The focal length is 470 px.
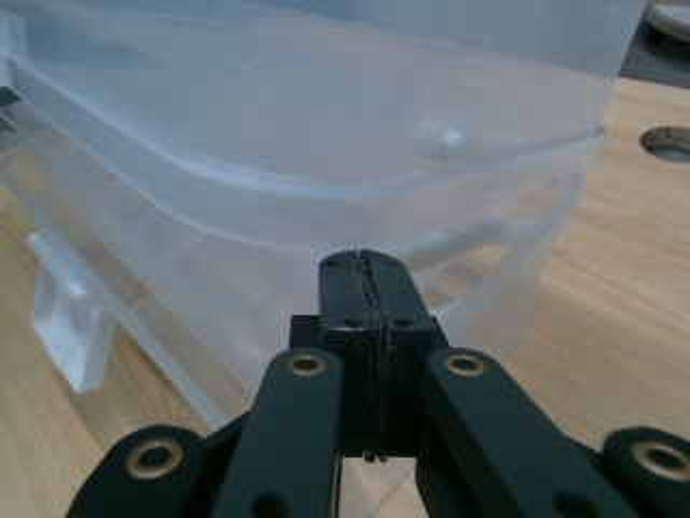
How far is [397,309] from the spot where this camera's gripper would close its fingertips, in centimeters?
2.5

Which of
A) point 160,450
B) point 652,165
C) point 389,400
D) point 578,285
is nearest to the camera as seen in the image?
point 160,450

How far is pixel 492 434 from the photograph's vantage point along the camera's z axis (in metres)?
0.06

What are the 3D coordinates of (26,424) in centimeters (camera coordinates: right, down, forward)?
(-18.5, 9.6, 26.0)

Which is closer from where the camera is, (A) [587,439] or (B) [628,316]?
(A) [587,439]

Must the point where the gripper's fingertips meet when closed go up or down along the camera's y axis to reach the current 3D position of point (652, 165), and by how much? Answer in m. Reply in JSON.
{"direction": "up", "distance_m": 0.076}

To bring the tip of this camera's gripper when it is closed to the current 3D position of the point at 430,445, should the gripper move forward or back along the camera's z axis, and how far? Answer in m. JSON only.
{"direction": "back", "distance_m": 0.034}

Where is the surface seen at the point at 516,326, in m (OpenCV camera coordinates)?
(0.093, 0.037, 0.261)

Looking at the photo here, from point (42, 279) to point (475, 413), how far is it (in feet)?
0.81

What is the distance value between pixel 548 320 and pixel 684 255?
0.326ft

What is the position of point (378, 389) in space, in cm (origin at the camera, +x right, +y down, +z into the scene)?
(0.6, 2.3, 8.5)

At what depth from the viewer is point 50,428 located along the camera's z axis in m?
0.26

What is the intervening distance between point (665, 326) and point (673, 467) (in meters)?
0.24

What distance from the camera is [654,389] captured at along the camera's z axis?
238 millimetres

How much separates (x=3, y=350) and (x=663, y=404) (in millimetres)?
389

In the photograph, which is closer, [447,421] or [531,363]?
[447,421]

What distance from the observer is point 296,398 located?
6.6cm

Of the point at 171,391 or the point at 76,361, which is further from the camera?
the point at 171,391

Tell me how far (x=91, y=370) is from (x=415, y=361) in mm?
183

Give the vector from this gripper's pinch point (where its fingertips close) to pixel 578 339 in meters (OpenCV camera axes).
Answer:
(0.125, 0.038, 0.149)

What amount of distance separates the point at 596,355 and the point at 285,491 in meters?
0.25

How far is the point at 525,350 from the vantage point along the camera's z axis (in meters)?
0.26

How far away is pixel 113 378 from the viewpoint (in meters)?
0.28

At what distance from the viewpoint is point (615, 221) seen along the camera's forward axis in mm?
320

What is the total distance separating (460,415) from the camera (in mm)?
64

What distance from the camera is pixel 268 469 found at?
0.175 feet

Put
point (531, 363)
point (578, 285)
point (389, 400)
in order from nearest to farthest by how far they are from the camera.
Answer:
point (389, 400), point (531, 363), point (578, 285)
